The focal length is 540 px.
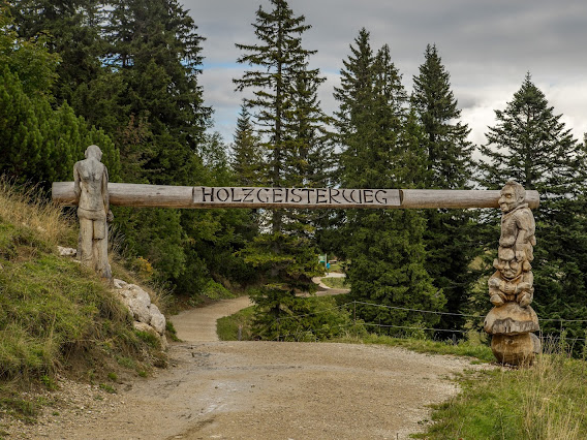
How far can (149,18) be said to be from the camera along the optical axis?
3117 cm

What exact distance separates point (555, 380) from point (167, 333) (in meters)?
8.46

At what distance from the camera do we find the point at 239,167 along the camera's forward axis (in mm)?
42594

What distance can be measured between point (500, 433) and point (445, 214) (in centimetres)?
2347

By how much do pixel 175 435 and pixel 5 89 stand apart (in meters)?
10.0

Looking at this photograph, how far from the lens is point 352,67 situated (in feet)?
116

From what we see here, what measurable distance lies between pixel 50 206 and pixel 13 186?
0.82m

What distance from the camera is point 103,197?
9.73 meters

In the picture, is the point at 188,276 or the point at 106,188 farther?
the point at 188,276

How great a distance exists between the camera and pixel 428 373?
9453mm

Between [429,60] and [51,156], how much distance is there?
24.3 metres

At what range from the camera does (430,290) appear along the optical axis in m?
23.4

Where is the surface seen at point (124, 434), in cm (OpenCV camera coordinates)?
(-181, 230, 576)

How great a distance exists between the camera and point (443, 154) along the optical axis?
1157 inches

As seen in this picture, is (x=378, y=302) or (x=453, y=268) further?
(x=453, y=268)

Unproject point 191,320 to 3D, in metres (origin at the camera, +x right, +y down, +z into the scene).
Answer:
(-4.78, 4.73, 25.20)

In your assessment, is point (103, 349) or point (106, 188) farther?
point (106, 188)

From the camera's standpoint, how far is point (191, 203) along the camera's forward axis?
10.1 m

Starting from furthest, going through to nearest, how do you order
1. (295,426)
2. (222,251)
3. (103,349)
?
(222,251), (103,349), (295,426)

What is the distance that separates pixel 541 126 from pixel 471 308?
946 cm

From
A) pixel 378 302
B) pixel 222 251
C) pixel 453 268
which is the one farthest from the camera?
pixel 222 251

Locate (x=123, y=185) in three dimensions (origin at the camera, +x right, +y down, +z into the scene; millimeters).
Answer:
(-3198, -651, 10094)

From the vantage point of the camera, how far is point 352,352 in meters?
11.4
